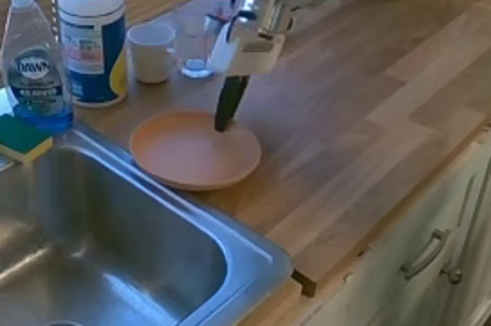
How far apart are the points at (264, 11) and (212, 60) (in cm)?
11.1
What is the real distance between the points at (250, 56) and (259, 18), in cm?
6.1
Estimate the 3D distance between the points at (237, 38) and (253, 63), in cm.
9.9
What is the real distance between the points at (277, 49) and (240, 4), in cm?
13.9
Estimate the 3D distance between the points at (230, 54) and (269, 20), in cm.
9.2
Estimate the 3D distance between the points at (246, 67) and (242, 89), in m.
0.054
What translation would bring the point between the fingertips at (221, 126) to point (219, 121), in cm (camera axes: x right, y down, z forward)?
-0.4, -0.9, -0.7
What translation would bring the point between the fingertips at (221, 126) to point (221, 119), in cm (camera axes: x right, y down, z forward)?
-0.1, -1.2, -1.0
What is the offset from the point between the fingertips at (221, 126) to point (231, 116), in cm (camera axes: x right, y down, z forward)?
1.6, -1.8, -1.0
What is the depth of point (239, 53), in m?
1.055
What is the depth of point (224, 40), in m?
1.044
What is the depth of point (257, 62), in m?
1.133
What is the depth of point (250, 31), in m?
1.063
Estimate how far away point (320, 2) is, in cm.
100.7
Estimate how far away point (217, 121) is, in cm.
114.6
